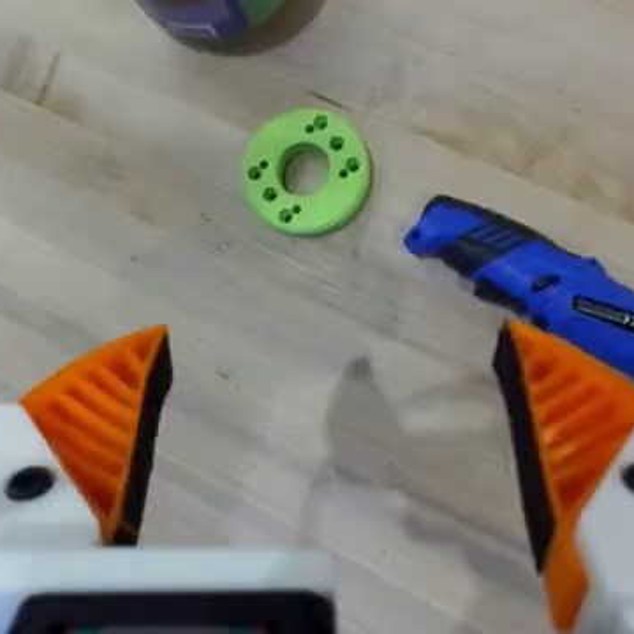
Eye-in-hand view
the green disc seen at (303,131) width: 9.1 cm
